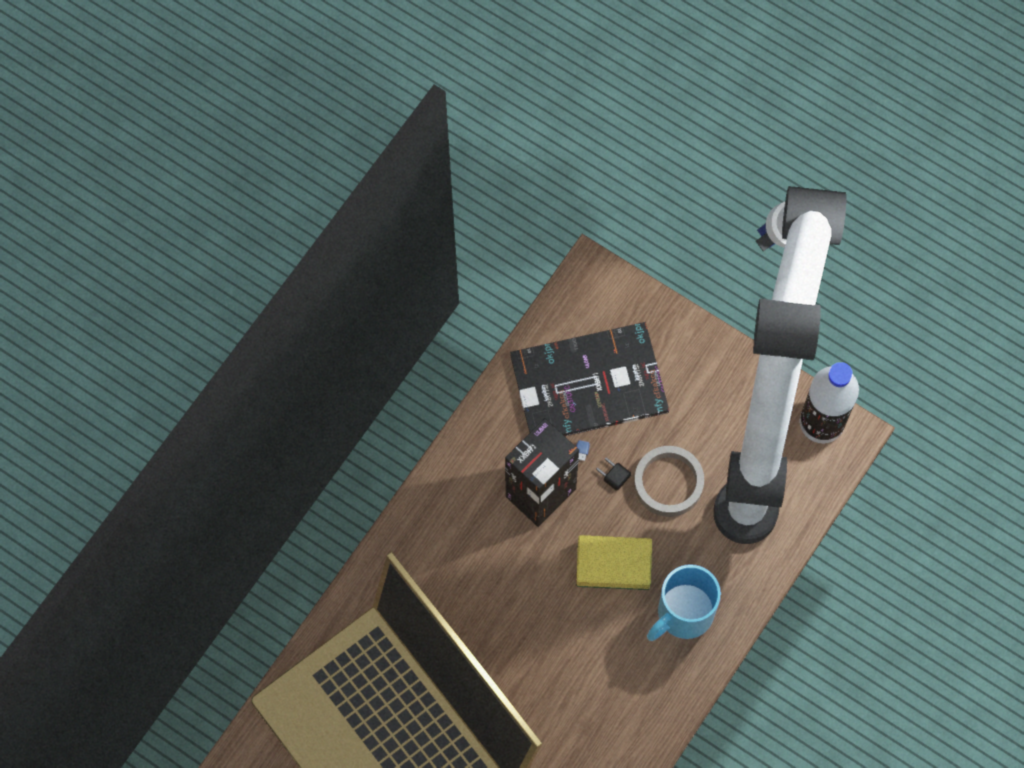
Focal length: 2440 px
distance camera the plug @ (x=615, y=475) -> 3.37 meters.
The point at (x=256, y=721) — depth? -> Around 3.28 meters.
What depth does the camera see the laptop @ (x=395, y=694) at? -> Around 3.28 meters.
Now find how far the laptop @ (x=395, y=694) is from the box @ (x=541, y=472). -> roughly 0.37 meters
